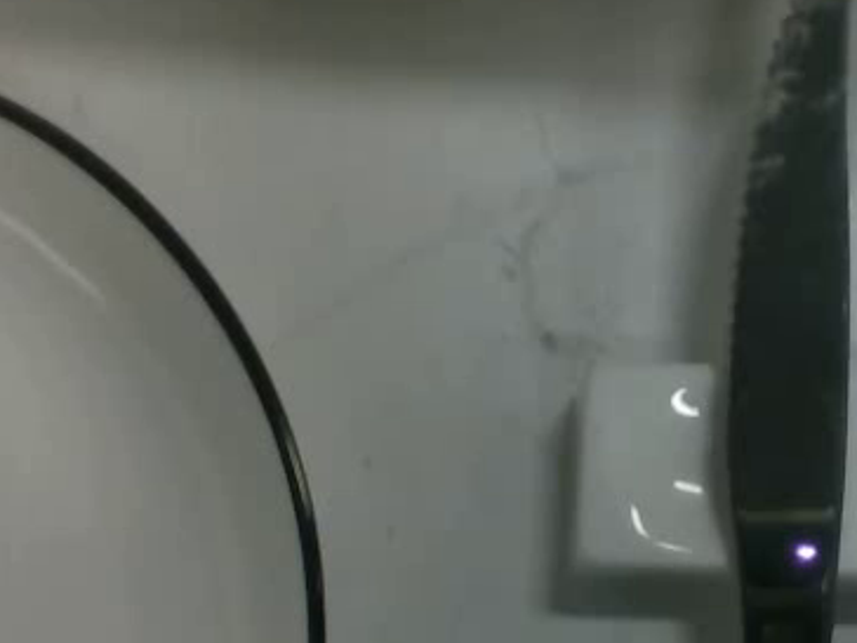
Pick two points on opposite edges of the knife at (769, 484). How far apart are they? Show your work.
True span ~ 1.6 cm
Edges: (728, 483), (844, 487)
Span in pixels = sqrt((844 - 728)**2 + (487 - 483)**2) = 116 px
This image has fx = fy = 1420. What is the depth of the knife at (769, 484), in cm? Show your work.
Depth = focal length * true span / span in pixels = 1420 * 1.6 / 116 = 19.6 cm
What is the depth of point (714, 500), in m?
0.200
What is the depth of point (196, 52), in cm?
23.2
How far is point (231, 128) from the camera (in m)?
0.230
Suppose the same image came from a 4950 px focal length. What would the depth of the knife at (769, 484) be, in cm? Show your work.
Depth = focal length * true span / span in pixels = 4950 * 1.6 / 116 = 68.3 cm
